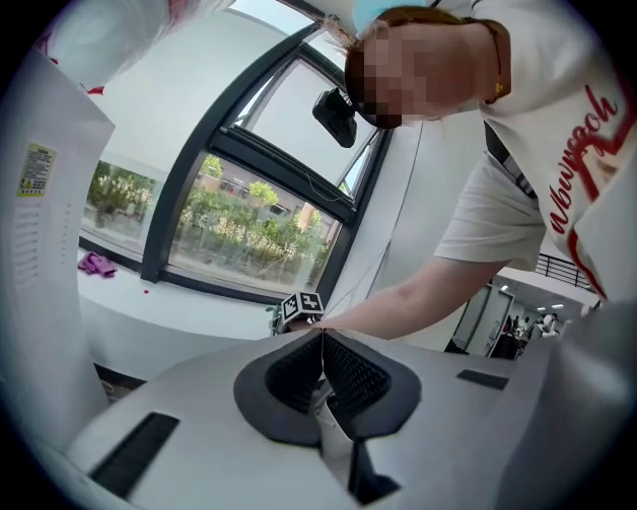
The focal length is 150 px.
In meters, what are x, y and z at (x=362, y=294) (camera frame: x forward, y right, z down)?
(0.769, 0.231, 0.209)

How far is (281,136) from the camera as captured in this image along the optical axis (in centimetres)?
69.9

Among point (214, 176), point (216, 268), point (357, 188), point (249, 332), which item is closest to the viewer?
point (249, 332)

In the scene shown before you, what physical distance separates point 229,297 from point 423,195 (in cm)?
108.5

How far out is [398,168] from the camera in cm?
81.3

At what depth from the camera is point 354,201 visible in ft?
3.018

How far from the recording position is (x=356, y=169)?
1033 millimetres

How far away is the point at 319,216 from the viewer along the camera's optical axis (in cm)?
94.6

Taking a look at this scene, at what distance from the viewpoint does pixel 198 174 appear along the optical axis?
538 millimetres

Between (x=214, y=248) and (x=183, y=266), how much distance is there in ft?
0.608

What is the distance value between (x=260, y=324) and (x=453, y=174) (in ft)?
3.652

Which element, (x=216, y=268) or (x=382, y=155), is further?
(x=382, y=155)

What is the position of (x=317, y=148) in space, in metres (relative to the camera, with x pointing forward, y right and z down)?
(0.827, -0.005, -0.660)

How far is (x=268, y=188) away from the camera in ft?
2.433

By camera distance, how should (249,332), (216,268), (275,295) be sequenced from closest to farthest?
(249,332), (216,268), (275,295)

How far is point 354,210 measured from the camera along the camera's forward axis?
930mm

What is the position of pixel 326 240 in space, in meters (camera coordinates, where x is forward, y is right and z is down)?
(1.024, 0.051, -0.097)

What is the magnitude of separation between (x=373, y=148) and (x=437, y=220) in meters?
0.737

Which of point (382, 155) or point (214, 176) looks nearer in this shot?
point (214, 176)

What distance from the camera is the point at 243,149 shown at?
1.813 feet

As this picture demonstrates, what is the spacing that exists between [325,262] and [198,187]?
85.3 cm

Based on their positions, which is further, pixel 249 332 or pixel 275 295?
pixel 275 295

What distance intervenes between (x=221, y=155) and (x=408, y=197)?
0.946 m
